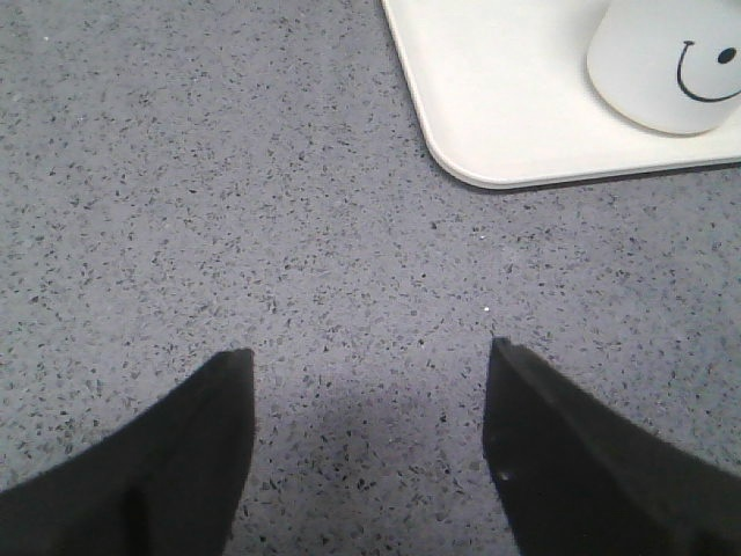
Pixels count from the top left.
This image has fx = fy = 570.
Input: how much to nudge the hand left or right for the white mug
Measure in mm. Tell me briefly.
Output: 147 mm to the right, more or less.
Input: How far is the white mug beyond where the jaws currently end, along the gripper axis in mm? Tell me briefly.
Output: 201 mm in the pointing direction.
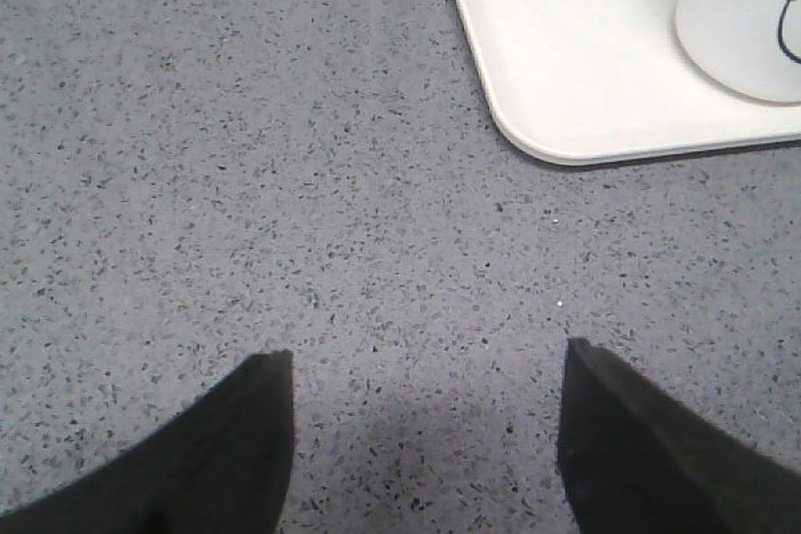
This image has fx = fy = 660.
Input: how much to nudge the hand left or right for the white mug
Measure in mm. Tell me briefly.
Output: 148 mm to the right, more or less.
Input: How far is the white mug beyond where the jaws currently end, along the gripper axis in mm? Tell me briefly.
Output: 202 mm in the pointing direction.
